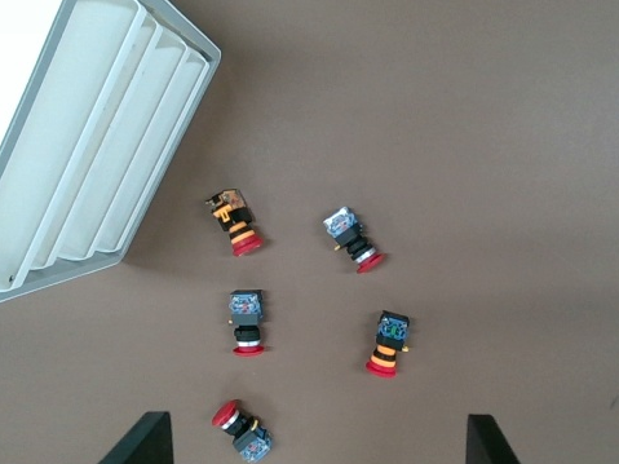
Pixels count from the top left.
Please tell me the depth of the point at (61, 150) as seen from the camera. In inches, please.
16.4 inches from the camera.
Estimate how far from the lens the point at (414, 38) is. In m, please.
Estimated at 0.586 meters.
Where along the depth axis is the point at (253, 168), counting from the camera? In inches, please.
About 24.5 inches.
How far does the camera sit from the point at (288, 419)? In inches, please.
Estimated at 25.6 inches.
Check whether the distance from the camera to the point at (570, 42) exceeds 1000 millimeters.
nope
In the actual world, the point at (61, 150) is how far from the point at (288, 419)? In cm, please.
My estimate is 42.5 centimeters.
